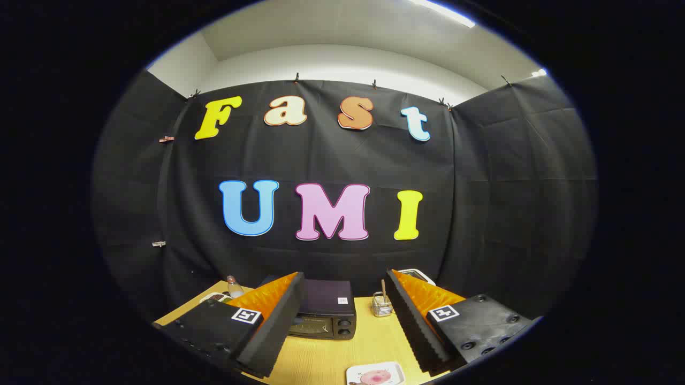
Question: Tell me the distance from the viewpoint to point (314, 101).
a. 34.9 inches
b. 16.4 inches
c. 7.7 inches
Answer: a

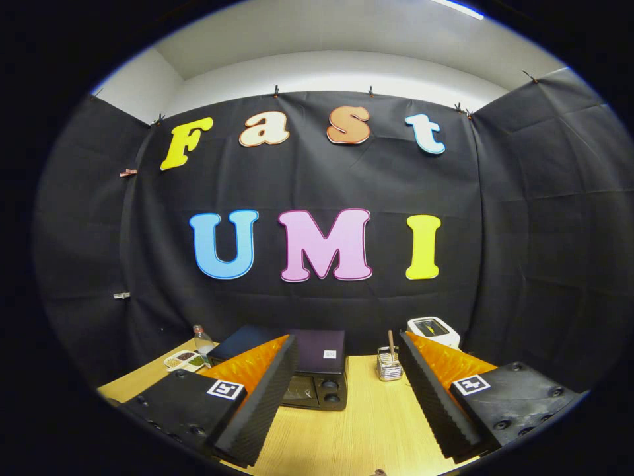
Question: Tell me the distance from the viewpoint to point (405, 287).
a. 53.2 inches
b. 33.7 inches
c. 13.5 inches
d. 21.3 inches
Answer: b

